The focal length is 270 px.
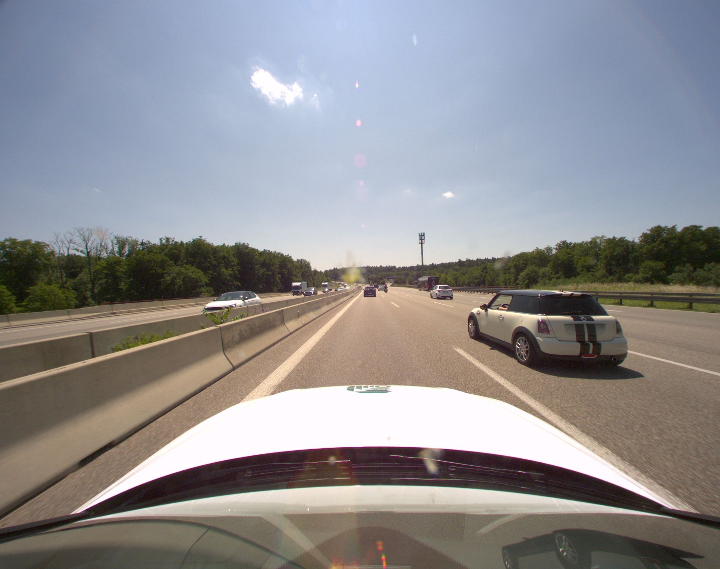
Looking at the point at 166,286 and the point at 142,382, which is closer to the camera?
the point at 142,382

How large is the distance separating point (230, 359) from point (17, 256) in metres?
114

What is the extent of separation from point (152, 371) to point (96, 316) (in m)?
29.0

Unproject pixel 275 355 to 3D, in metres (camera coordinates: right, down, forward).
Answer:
(-1.92, 1.55, 5.81)

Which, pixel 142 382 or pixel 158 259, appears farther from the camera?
pixel 158 259

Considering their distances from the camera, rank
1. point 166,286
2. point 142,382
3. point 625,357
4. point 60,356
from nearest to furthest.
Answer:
1. point 142,382
2. point 625,357
3. point 60,356
4. point 166,286

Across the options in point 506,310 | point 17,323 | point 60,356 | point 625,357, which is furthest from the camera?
point 17,323

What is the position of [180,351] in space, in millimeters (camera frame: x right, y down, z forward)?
(-2602, 951, 3804)

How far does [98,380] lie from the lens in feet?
8.71

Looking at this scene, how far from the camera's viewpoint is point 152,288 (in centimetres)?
7137

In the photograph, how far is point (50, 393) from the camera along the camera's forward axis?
7.40ft

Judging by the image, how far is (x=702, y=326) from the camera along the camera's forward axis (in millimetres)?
9053

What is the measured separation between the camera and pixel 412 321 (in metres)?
11.2

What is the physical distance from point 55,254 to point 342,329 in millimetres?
114131

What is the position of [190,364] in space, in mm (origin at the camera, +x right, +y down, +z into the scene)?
(-2564, 1182, 3949)

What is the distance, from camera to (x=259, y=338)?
6.41 meters

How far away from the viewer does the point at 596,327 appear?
12.1 feet

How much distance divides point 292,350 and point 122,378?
3.66 meters

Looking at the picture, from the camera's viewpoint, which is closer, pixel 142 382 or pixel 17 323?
pixel 142 382

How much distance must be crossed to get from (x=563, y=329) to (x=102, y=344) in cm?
747

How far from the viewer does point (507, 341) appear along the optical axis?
18.7ft

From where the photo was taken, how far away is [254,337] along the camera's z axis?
6.11 metres

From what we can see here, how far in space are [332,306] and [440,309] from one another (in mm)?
6884
